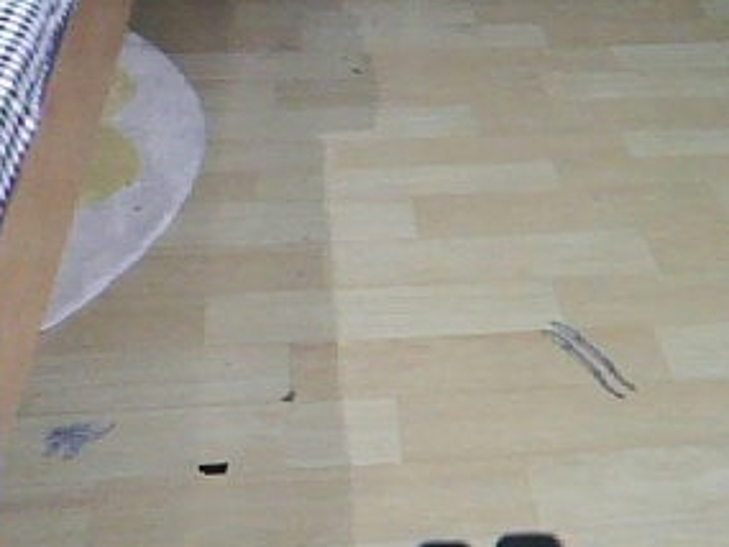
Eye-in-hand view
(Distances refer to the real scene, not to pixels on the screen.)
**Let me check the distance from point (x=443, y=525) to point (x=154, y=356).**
I get 0.48 m.

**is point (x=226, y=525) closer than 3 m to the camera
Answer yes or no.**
yes

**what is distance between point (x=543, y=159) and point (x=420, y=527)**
0.91 m

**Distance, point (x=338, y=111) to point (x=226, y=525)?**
That's roughly 1.06 m.

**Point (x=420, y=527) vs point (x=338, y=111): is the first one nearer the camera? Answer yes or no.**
yes

